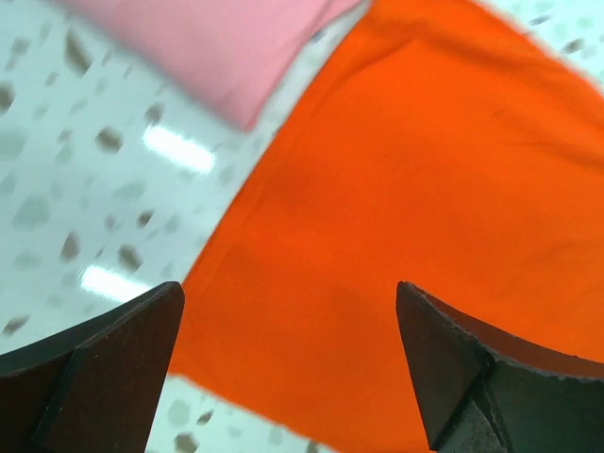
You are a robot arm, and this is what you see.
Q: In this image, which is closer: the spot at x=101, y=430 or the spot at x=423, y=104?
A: the spot at x=101, y=430
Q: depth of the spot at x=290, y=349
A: 31.6 centimetres
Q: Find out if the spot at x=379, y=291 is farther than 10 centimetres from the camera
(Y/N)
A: Y
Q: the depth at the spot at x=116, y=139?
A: 28.0 centimetres
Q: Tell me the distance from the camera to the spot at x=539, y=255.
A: 36.6 centimetres
